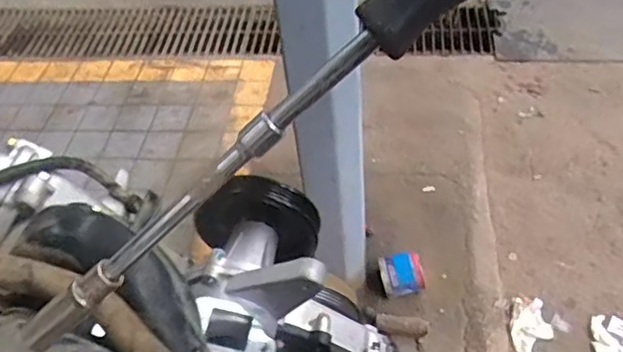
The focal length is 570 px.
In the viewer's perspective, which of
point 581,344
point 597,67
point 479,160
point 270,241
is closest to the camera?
point 270,241

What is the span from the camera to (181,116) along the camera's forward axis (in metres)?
2.46

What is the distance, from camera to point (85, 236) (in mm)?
320

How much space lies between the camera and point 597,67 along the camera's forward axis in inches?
88.84

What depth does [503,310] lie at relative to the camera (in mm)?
1661

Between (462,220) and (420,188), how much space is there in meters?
0.18

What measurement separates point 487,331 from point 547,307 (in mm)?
210

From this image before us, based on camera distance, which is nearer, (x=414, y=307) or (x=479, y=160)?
(x=414, y=307)

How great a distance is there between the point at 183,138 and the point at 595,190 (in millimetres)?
1522

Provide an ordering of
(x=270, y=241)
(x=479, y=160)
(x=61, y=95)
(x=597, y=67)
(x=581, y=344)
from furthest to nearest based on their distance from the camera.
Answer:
1. (x=61, y=95)
2. (x=597, y=67)
3. (x=479, y=160)
4. (x=581, y=344)
5. (x=270, y=241)

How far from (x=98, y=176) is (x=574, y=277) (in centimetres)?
161.9

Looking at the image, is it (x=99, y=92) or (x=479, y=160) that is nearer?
(x=479, y=160)

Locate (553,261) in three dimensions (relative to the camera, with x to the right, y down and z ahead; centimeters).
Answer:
(75.6, 26.7, 177.1)

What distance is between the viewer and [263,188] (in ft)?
1.51

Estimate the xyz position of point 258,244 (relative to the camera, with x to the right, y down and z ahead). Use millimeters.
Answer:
(-44, 56, 467)

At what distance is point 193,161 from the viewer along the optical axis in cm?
219.8

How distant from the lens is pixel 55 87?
2591 mm

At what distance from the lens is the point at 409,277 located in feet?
5.38

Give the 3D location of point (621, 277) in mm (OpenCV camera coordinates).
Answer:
(934, 305, 1707)

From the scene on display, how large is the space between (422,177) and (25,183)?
5.542 ft

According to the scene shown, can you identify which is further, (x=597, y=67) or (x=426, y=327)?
(x=597, y=67)

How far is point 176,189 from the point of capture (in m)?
2.15

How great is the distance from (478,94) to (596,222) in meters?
0.69
